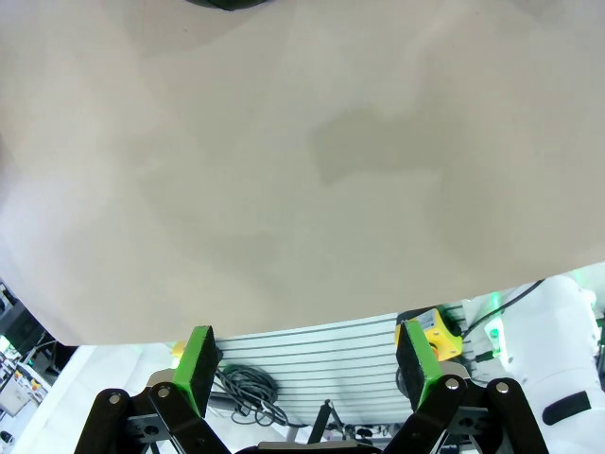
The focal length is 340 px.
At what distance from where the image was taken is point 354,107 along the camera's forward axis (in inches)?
8.46

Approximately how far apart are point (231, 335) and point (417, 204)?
28.5 cm

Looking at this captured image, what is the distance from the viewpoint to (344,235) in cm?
27.9

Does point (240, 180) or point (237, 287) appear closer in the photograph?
point (240, 180)

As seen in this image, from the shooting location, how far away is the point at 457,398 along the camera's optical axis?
0.086 m

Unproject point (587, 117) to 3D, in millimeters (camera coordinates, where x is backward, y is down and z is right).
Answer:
(-166, -80, 196)

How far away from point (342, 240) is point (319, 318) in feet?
0.350

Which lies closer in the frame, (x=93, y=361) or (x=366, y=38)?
(x=366, y=38)

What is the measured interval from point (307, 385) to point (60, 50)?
2.426 ft

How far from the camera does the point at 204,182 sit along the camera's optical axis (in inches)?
11.14

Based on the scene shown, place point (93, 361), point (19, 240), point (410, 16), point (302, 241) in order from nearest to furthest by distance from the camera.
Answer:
point (410, 16) < point (302, 241) < point (19, 240) < point (93, 361)

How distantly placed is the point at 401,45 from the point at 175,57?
0.527 feet

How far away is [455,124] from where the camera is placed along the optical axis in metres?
0.203

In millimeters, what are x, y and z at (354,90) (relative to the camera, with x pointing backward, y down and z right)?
(-208, -93, 34)

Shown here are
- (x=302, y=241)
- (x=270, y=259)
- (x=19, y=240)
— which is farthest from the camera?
(x=19, y=240)

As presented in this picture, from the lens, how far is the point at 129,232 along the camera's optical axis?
349 mm

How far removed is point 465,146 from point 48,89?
0.385m

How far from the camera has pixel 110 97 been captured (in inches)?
9.96

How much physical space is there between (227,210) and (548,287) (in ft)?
1.342

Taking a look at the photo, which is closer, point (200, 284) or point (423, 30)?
point (423, 30)

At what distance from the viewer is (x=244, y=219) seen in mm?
296

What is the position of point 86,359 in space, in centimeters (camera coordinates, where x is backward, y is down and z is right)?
(-160.5, 72.3, -123.9)

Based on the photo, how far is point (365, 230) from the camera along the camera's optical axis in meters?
0.271
